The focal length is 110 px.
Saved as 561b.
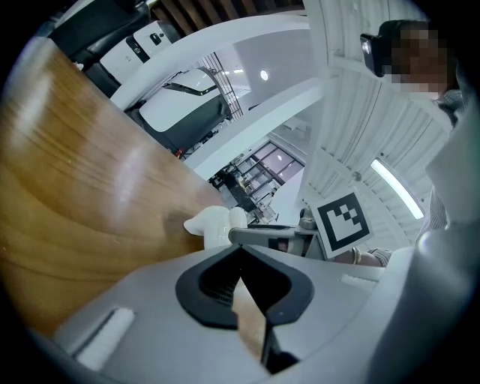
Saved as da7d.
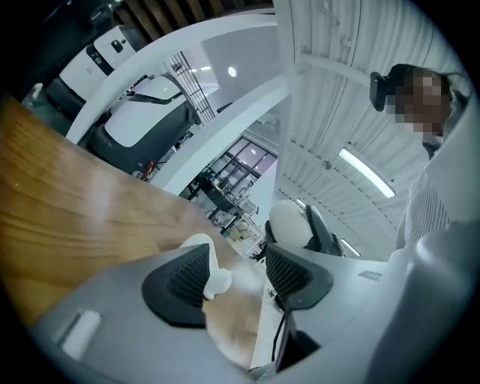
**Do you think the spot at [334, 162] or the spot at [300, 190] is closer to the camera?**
spot at [334, 162]

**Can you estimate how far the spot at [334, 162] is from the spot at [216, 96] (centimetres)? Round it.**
702

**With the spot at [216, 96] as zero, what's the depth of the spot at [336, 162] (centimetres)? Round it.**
-362

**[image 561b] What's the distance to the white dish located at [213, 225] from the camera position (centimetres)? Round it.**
19

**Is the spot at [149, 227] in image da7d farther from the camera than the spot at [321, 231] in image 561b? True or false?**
True

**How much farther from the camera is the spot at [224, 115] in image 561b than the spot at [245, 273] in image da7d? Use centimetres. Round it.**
74

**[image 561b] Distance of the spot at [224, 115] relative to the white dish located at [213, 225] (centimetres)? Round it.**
136

